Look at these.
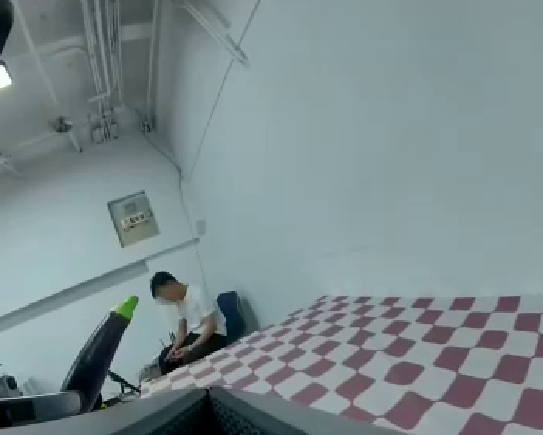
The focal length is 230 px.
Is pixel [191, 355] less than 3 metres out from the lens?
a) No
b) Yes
b)

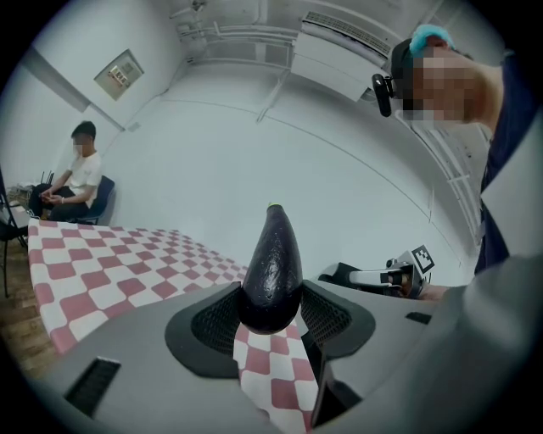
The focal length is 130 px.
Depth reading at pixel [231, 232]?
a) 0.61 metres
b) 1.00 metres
b)

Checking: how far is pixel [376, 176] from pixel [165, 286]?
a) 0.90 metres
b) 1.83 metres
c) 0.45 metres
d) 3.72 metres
b)

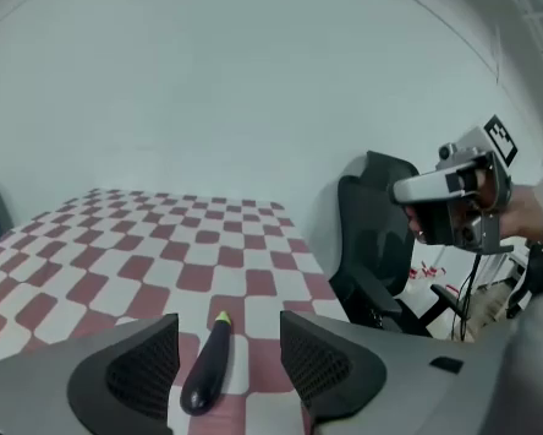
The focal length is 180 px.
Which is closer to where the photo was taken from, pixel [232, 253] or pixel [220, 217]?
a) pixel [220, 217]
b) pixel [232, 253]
b)

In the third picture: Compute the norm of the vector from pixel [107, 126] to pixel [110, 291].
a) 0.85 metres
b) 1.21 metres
a)

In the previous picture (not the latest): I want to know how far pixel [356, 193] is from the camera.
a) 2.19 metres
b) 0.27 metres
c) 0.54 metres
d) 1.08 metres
d)

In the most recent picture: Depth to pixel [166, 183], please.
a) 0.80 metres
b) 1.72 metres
a)

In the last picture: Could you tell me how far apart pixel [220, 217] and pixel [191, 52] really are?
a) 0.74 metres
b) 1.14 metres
a)

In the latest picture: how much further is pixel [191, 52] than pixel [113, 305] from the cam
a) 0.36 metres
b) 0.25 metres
a)

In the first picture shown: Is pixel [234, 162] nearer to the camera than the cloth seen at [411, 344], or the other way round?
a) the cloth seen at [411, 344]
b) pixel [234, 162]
a)

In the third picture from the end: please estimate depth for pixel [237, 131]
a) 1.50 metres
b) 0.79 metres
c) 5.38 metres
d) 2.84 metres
a)

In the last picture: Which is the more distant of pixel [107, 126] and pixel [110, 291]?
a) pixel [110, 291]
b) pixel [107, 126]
b)

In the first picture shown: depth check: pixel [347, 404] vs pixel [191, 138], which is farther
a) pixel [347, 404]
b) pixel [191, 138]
b)

